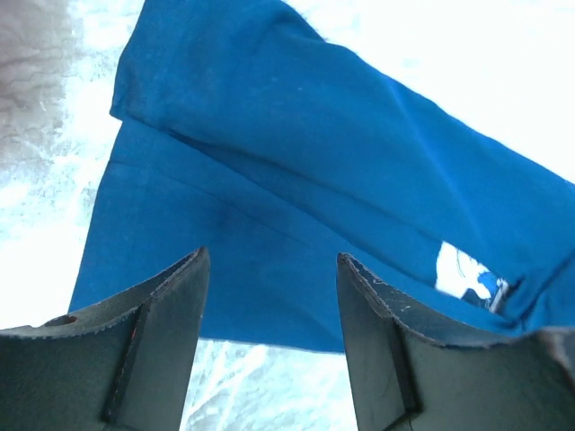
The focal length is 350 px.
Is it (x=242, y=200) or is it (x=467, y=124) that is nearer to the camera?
(x=242, y=200)

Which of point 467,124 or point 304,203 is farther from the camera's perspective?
point 467,124

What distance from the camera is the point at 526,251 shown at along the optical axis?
1.121 ft

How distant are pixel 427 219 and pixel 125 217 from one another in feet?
0.735

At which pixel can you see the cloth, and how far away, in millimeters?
(270, 180), 240 millimeters

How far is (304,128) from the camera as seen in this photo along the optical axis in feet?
0.770

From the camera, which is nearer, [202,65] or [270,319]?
[202,65]

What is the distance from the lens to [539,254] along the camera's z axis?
0.348 meters

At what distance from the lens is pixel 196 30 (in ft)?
0.655

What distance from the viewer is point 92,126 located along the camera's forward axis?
7.91 inches

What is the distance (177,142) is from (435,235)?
0.217m

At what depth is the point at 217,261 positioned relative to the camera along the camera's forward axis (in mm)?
241

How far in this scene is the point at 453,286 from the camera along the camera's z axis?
0.324 m

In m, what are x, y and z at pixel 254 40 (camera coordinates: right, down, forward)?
(-0.019, -0.107, 0.211)

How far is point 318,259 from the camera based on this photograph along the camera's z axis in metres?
0.266

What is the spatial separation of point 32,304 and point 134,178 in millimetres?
98

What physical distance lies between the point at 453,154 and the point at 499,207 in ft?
0.269

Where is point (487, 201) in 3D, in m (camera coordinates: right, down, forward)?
(0.179, -0.014, 0.311)
